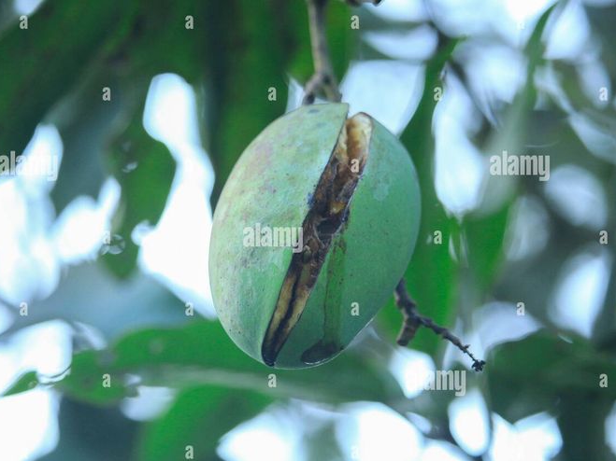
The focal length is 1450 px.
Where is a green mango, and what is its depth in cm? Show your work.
Location: (311, 234)
Endpoints: (263, 361), (360, 113)
Size in the image = sqrt((360 - 263)**2 + (361 - 113)**2) = 266 px
Physical size ~ 9.0 cm
Depth = focal length * physical size / size in the image = 1450 * 9.0 / 266 = 49.1 cm
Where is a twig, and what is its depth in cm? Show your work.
Location: (428, 323)
Endpoints: (395, 302), (481, 369)
Size in the image = sqrt((481 - 395)**2 + (369 - 302)**2) = 109 px
Physical size ~ 4.0 cm
Depth = focal length * physical size / size in the image = 1450 * 4.0 / 109 = 53.2 cm
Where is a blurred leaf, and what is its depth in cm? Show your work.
Location: (220, 370)
Endpoints: (74, 358), (396, 384)
Size in the image = sqrt((396 - 74)**2 + (384 - 358)**2) = 323 px
Physical size ~ 14.7 cm
Depth = focal length * physical size / size in the image = 1450 * 14.7 / 323 = 66.0 cm
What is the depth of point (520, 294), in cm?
82.4
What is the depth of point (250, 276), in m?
0.485
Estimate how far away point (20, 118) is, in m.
0.659
